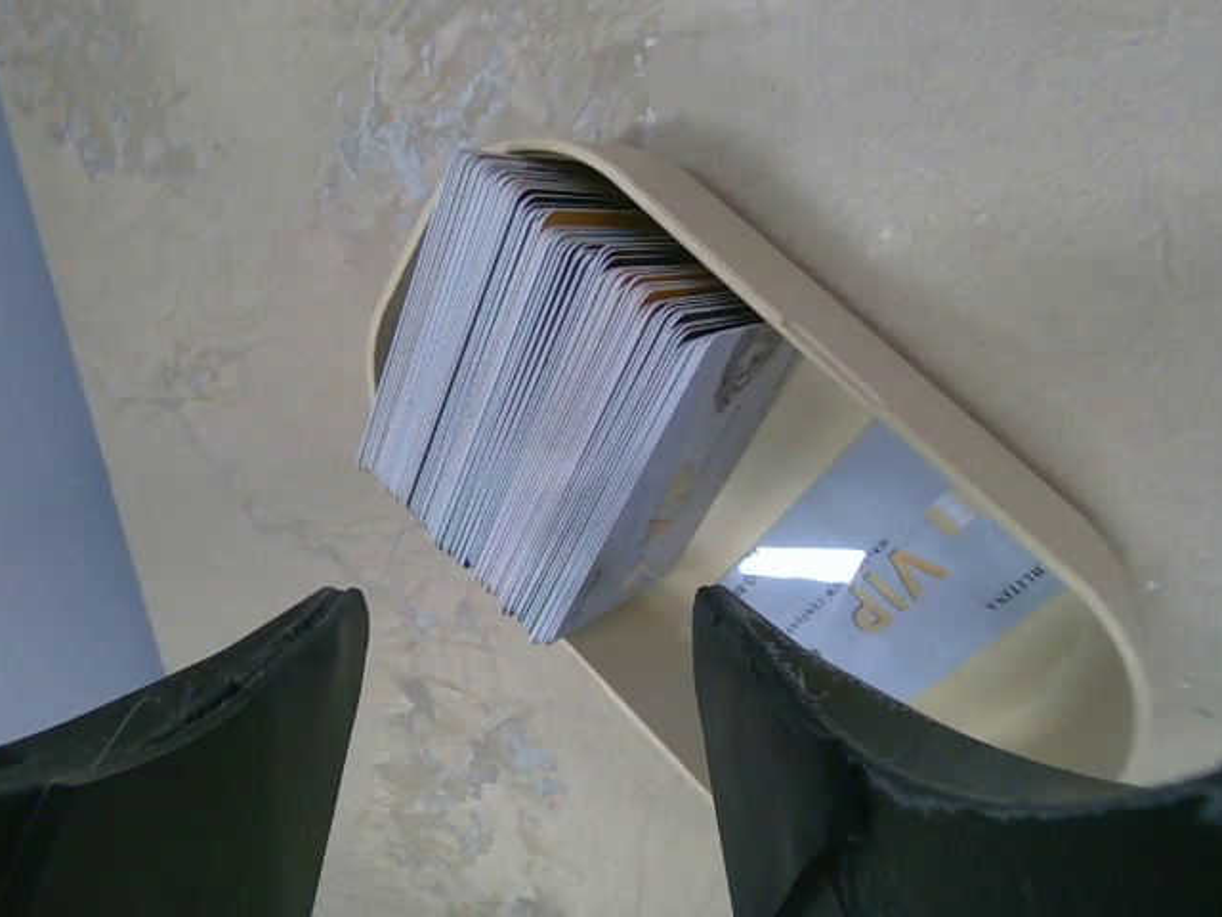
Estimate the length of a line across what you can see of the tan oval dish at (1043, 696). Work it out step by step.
Real span ≈ 10.4 cm
Edge pixels: (608, 689), (898, 357)
Span in pixels = sqrt((898 - 608)^2 + (689 - 357)^2) = 441 px
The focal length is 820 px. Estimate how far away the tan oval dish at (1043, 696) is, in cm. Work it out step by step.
Depth = focal length * real span / span in pixels = 820 * 10.4 / 441 = 19.3 cm
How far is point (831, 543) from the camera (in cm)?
20.3
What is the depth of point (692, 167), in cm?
19.9
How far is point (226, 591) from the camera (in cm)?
36.6
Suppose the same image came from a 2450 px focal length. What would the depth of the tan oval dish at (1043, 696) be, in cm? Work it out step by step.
Depth = focal length * real span / span in pixels = 2450 * 10.4 / 441 = 57.8 cm
